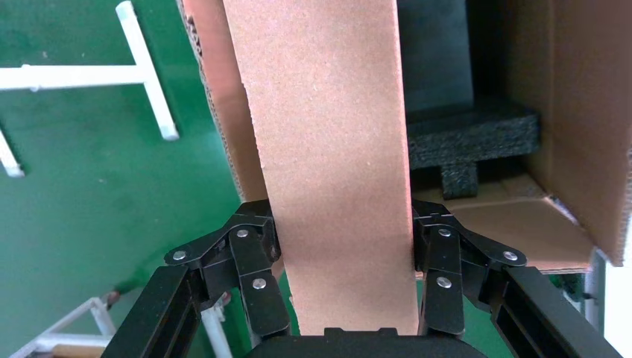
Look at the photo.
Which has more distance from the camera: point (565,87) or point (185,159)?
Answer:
point (185,159)
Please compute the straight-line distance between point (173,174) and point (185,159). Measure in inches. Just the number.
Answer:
3.3
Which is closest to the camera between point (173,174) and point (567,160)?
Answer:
point (567,160)
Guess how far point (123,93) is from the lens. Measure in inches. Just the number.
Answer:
42.1
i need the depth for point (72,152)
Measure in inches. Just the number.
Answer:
48.2
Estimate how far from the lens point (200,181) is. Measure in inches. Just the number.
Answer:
44.3
